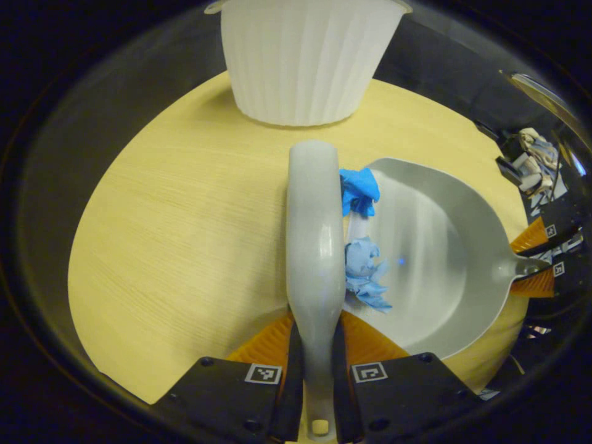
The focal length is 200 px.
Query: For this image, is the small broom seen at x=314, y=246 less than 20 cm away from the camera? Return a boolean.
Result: True
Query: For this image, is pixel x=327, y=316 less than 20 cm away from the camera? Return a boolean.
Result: True
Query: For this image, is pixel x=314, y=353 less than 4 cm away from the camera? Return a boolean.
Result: False
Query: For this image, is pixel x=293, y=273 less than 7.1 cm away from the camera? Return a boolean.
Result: False
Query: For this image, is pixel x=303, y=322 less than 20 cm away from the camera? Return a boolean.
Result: True
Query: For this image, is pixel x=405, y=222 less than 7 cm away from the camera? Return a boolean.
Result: False
